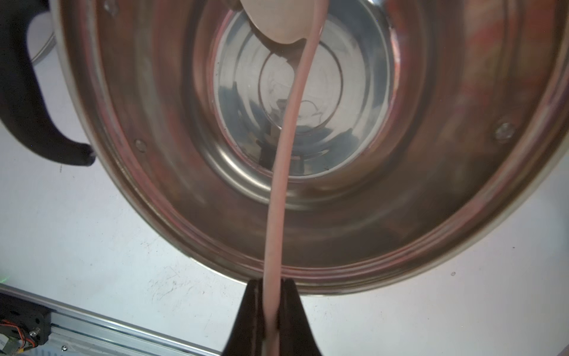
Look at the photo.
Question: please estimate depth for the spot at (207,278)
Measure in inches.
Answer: 11.2 inches

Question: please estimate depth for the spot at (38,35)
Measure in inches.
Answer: 8.2 inches

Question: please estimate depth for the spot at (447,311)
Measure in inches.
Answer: 10.9 inches

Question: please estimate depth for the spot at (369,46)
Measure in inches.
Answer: 7.5 inches

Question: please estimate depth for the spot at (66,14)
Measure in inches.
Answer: 4.1 inches

